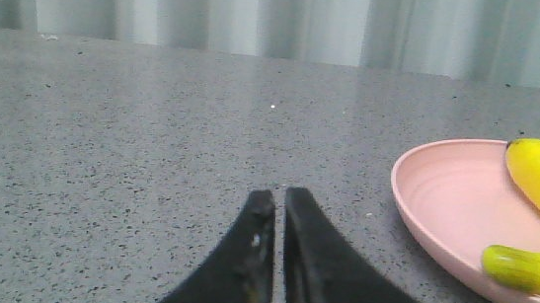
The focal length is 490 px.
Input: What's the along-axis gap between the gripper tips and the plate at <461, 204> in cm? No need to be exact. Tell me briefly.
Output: 19 cm more.
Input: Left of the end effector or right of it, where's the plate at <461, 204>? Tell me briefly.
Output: Easy: right.
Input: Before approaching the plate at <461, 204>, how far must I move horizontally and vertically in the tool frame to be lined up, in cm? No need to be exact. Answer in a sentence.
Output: It's 13 cm to the right and 10 cm down.
